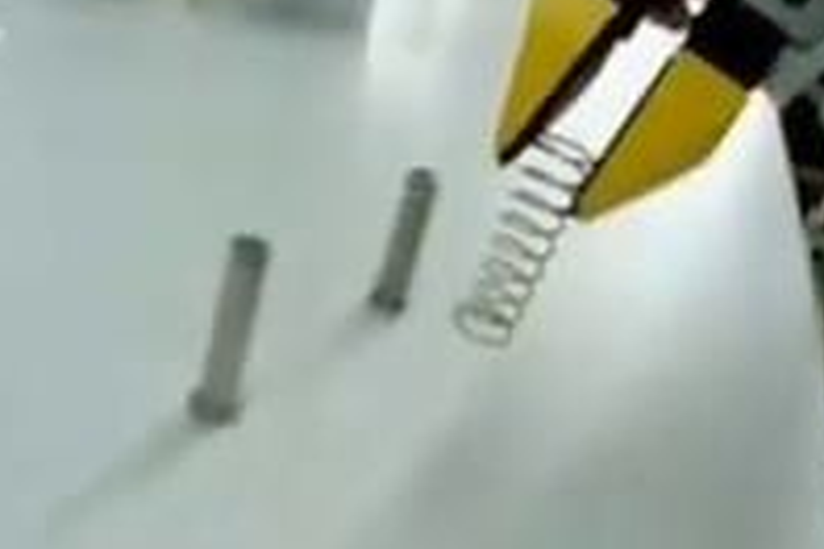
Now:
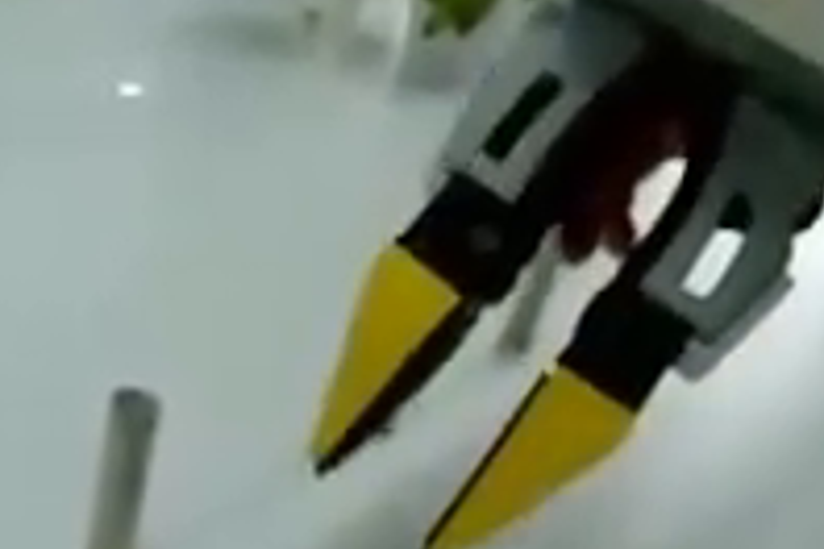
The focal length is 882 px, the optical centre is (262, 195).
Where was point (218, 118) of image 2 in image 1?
[54, 66]
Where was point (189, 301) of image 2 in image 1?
[10, 278]
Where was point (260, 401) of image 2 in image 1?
[90, 394]
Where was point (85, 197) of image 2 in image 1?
out of view
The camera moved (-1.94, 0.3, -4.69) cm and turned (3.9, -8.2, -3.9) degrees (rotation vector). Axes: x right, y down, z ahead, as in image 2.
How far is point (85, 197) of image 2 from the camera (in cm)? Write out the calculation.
Match in image 1: out of view, so can't triangulate
Estimated depth ≈ 45.9 cm
